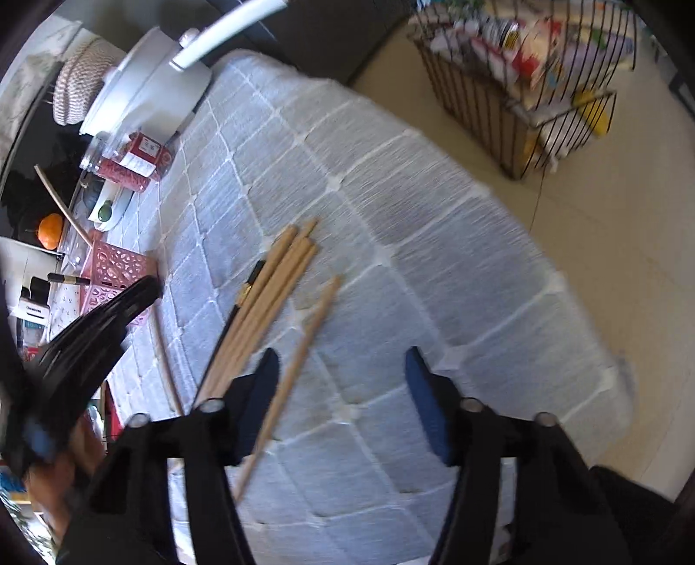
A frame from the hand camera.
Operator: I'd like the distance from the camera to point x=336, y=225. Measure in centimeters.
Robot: about 18.0 centimeters
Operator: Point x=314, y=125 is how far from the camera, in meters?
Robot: about 0.209 meters
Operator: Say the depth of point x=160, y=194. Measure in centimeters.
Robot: about 32.7 centimeters
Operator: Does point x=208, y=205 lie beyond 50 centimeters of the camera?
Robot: no
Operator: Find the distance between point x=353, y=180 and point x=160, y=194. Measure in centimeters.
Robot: about 33.1 centimeters
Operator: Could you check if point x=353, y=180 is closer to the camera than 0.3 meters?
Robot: yes
